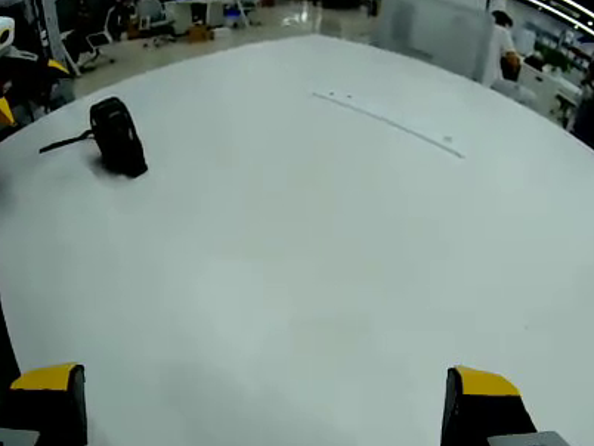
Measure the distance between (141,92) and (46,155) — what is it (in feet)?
0.827

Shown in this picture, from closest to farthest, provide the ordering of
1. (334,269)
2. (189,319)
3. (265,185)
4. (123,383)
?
(123,383), (189,319), (334,269), (265,185)

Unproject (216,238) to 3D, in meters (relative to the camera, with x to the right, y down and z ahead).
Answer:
(-0.074, 0.015, 0.282)

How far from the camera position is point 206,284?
246 millimetres

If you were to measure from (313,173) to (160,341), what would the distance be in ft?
0.825

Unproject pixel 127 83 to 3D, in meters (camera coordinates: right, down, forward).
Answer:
(-0.381, -0.321, 0.589)

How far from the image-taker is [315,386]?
0.194 m

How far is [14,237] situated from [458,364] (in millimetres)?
462

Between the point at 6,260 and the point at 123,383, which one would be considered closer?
the point at 123,383

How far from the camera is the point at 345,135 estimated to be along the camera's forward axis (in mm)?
446

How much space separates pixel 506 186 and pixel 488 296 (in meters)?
0.228

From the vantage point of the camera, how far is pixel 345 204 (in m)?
0.332

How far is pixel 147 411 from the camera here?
6.47 inches

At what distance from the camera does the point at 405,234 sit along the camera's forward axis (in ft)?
1.009

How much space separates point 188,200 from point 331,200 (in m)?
0.153

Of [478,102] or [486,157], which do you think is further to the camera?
[478,102]

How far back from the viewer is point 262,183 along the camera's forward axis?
347mm

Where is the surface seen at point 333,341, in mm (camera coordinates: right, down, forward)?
(28, 88, 219)

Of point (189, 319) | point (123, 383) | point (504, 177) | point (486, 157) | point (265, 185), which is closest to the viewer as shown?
point (123, 383)

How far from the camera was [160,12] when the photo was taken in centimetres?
312.4

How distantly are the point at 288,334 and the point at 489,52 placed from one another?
1.117 metres

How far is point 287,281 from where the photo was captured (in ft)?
0.838

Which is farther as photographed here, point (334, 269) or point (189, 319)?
point (334, 269)
